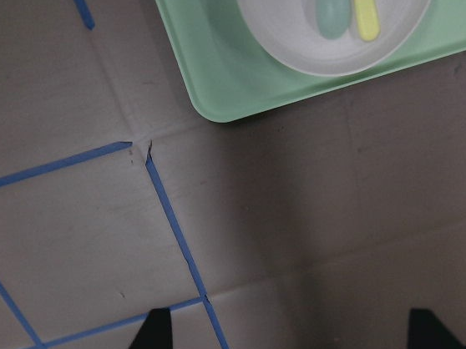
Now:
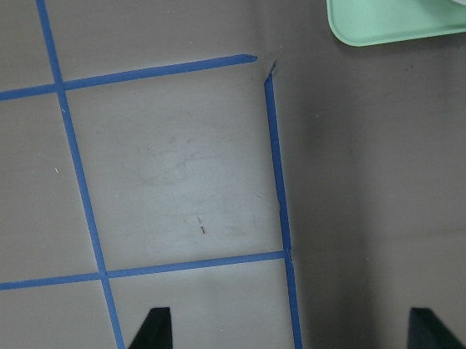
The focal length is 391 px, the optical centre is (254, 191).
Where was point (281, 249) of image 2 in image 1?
[197, 296]
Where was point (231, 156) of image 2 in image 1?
[132, 231]
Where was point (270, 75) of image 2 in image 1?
[149, 156]
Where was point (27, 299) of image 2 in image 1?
out of view
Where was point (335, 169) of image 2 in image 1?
[231, 224]
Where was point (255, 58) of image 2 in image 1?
[130, 143]
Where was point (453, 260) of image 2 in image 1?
[348, 275]
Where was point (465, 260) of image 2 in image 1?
[359, 273]
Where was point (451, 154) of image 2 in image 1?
[332, 194]
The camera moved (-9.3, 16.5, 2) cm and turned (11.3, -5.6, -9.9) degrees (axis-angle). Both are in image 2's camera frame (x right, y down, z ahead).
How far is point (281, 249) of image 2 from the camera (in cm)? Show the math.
In image 1: (197, 296)
Lens distortion: small
Without the rotation = (197, 296) rotated by (-11.3, 5.6, 9.9) degrees = (208, 373)
Disparity in y = 373 - 249 = 124 px
Pixels from centre = 373 - 191 = 182 px
Depth = (focal length × move down - pixels from centre × move ahead) / disparity = (391 × 16.5 - 182 × 2) / 124 = (6451.5 - 364) / 124 = 6087.5 / 124 = 49.1 cm
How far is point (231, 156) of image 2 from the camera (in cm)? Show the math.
In image 1: (132, 231)
Lens distortion: small
Without the rotation = (132, 231) rotated by (-11.3, 5.6, 9.9) degrees = (158, 290)
Disparity in y = 290 - 156 = 134 px
Pixels from centre = 290 - 191 = 99 px
Depth = (focal length × move down - pixels from centre × move ahead) / disparity = (391 × 16.5 - 99 × 2) / 134 = (6451.5 - 198) / 134 = 6253.5 / 134 = 46.7 cm
